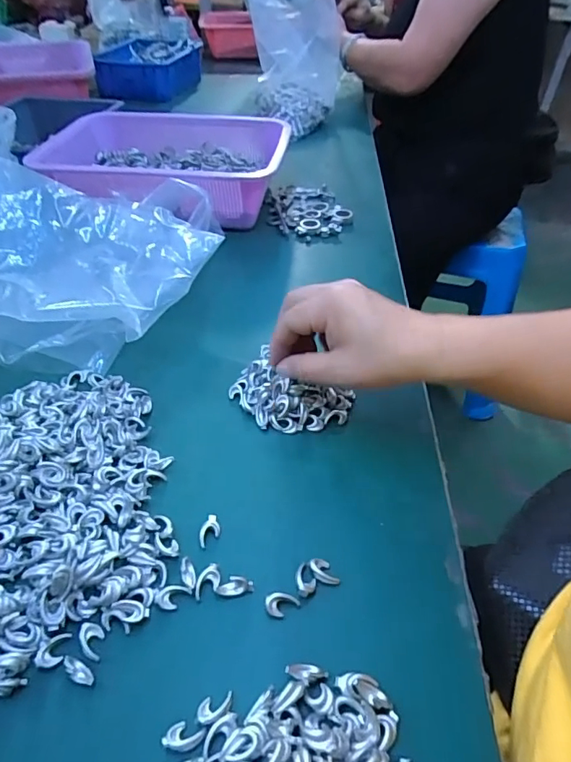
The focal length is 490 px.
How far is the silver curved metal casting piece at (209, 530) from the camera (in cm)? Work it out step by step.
Edges: (218, 519), (200, 546)
True span ≈ 2.1 cm
Span in pixels = sqrt((218 - 200)^2 + (546 - 519)^2) = 32 px
Distance from the camera = focal length * true span / span in pixels = 490 * 2.1 / 32 = 32.2 cm
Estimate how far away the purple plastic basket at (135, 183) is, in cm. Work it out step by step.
Edges: (26, 154), (260, 212)
True span ≈ 32.3 cm
Span in pixels = sqrt((260 - 26)^2 + (212 - 154)^2) = 241 px
Distance from the camera = focal length * true span / span in pixels = 490 * 32.3 / 241 = 65.7 cm
